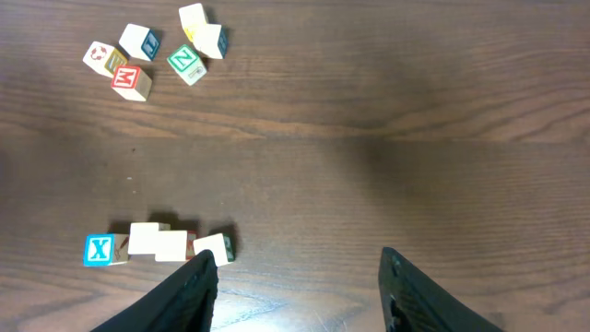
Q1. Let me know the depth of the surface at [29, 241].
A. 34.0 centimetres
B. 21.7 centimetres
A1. A

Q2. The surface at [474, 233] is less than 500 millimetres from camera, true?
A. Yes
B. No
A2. A

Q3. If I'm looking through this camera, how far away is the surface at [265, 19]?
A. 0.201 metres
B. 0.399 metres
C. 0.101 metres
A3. B

